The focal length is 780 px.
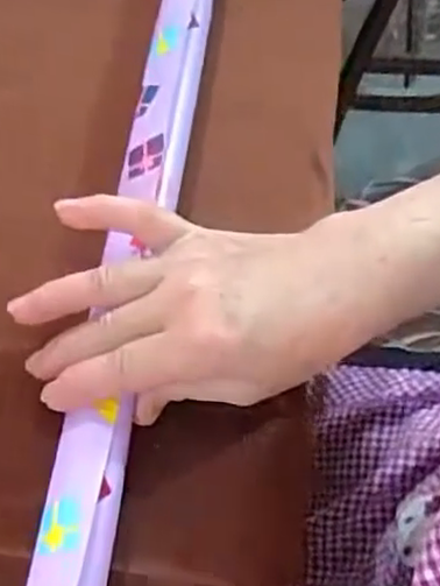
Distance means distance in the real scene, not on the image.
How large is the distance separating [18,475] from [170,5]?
0.873 ft

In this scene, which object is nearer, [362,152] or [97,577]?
[97,577]

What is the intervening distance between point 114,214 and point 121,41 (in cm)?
23.3

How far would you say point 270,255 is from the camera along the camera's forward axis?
34.2 centimetres

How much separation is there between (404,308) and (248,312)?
2.98 inches

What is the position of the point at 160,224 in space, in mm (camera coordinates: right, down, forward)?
(-26, -30, 340)

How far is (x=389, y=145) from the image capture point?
1.262 metres

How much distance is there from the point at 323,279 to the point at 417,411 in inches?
9.39

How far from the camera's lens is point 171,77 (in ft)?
1.357

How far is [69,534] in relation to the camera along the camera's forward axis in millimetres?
314

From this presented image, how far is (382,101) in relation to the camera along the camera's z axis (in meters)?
1.193

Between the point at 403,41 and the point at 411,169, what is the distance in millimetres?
265

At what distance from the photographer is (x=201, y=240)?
341mm

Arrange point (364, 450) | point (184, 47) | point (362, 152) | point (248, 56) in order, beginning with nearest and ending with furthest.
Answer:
1. point (184, 47)
2. point (248, 56)
3. point (364, 450)
4. point (362, 152)

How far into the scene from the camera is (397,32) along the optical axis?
4.567 feet

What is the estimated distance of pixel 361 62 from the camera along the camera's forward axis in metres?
1.140

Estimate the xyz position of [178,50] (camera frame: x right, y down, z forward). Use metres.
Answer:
(-0.023, -0.135, 0.424)

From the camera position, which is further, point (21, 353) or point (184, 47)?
point (184, 47)

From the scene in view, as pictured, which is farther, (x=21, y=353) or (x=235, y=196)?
(x=235, y=196)

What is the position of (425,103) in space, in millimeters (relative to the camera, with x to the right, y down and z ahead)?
(315, -292, 1206)

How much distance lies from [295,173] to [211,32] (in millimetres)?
104

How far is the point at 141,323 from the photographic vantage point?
0.326 m

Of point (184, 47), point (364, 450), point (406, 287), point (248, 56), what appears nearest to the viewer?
point (406, 287)
